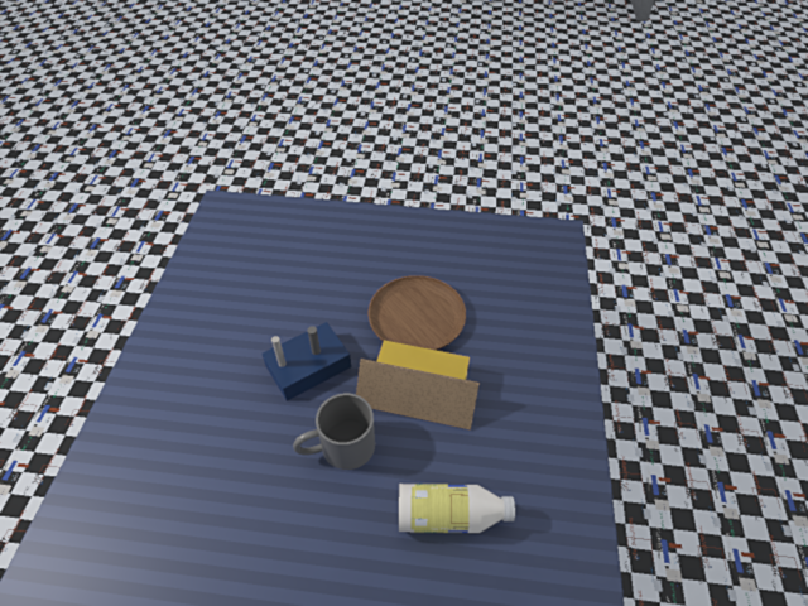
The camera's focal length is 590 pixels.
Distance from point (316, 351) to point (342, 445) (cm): 18
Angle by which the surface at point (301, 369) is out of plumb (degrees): 89
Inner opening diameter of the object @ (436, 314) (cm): 16
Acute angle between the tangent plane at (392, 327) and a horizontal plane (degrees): 0
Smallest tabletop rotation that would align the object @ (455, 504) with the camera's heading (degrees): 89
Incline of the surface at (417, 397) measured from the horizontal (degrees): 55
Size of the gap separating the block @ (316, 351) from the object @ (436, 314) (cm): 6
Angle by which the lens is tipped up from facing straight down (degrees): 40
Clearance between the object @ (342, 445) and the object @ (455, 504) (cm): 7
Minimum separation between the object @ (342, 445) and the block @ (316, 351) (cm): 7
